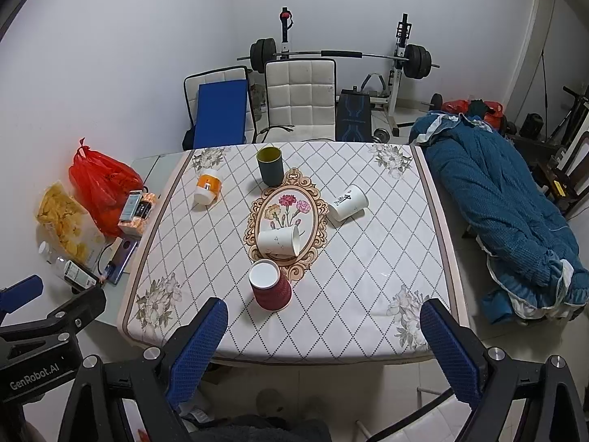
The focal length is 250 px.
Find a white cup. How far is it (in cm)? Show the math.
Location: (352, 201)
Opposite edges: (332, 218), (363, 192)
Size in the image = √((363 − 332)² + (218 − 192)²) = 40 px
Actual size ≈ 10.3 cm
Depth = focal length × actual size / size in the image = 250 × 10.3 / 40 = 64.4 cm
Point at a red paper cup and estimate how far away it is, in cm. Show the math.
Location: (271, 289)
Opposite edges: (253, 292), (286, 277)
Size in the image = √((286 − 253)² + (292 − 277)²) = 36 px
Actual size ≈ 7.0 cm
Depth = focal length × actual size / size in the image = 250 × 7.0 / 36 = 48.6 cm
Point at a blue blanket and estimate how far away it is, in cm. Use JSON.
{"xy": [531, 246], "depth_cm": 89.1}
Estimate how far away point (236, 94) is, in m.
1.176
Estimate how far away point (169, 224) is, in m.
0.660
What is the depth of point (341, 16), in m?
1.606
